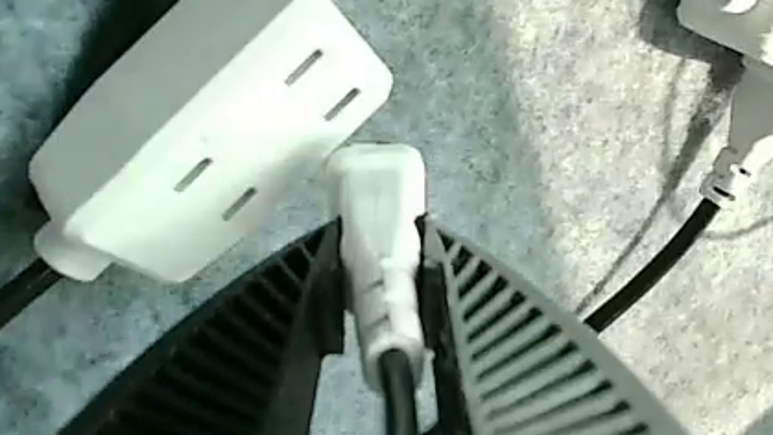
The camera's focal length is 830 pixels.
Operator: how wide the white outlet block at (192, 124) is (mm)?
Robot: 33 mm
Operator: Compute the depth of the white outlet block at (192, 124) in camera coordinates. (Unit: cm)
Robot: 11.9 cm
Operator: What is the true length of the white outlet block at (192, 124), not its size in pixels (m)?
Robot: 0.059 m
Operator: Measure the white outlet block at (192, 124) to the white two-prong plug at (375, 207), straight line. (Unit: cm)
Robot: 2.9 cm
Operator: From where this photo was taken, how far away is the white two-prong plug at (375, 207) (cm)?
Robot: 12.5 cm
